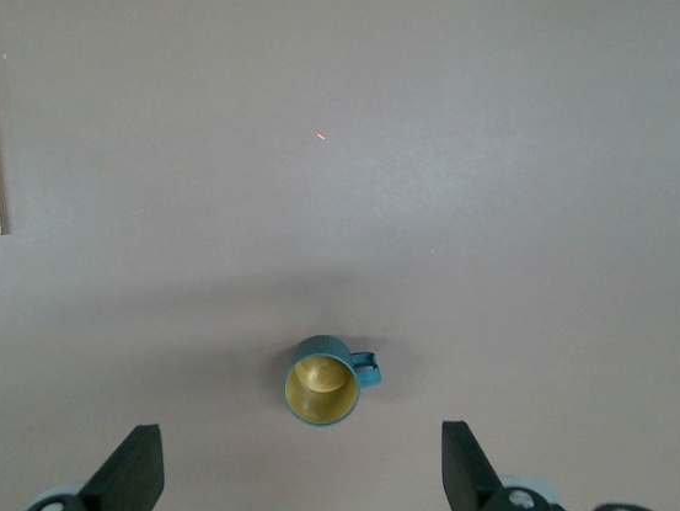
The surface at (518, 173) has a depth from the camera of 582 millimeters.
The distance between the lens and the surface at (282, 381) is 604 millimeters.
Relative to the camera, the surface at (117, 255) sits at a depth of 595 millimeters.
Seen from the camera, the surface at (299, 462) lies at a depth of 611 millimeters.
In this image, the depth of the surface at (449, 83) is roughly 575 millimeters.
